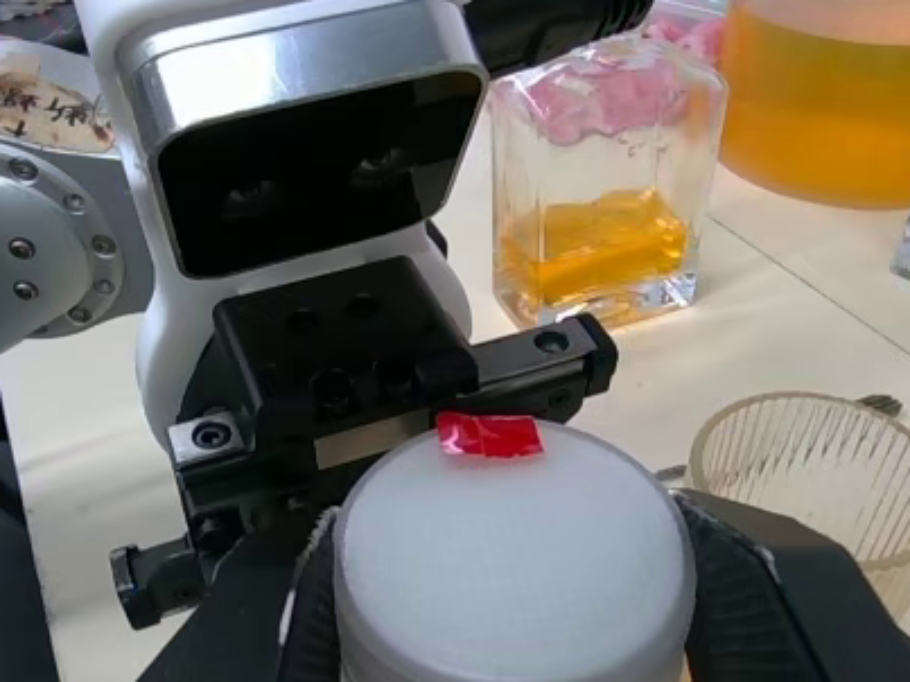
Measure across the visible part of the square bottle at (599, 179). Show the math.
True size ≈ 10.2 cm
Edge pixels: (493, 179), (710, 179)
Size in the image = 710 - 493 = 217 px
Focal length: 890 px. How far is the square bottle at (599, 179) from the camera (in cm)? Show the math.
Depth = focal length × true size / size in the image = 890 × 10.2 / 217 = 41.8 cm
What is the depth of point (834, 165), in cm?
50.8
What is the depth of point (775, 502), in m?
0.29
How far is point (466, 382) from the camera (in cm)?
13.3
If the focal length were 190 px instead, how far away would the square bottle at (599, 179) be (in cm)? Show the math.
Depth = focal length × true size / size in the image = 190 × 10.2 / 217 = 8.9 cm
